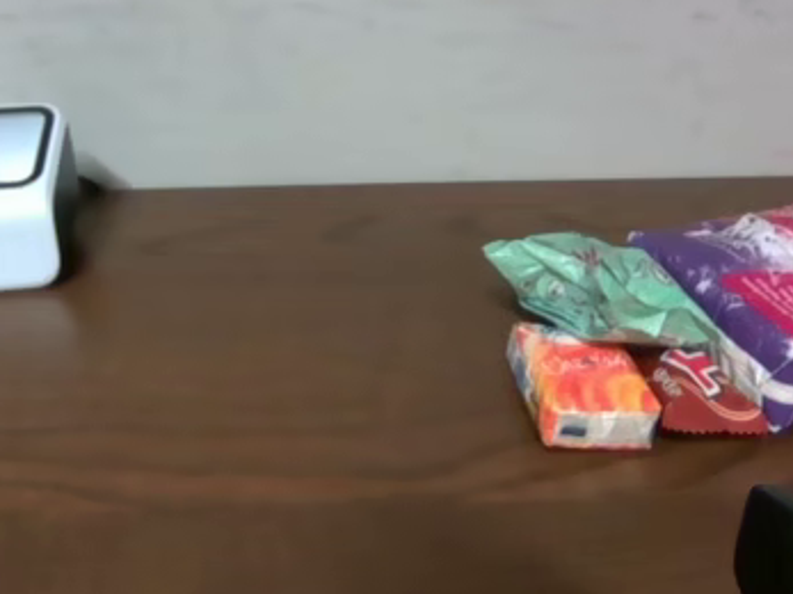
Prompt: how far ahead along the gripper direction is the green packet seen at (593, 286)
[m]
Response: Estimated 0.273 m.

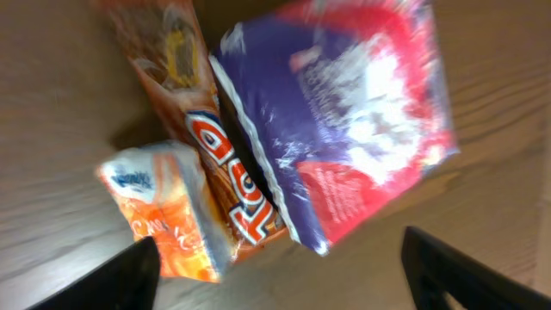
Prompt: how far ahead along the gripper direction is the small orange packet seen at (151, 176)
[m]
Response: Estimated 0.055 m.

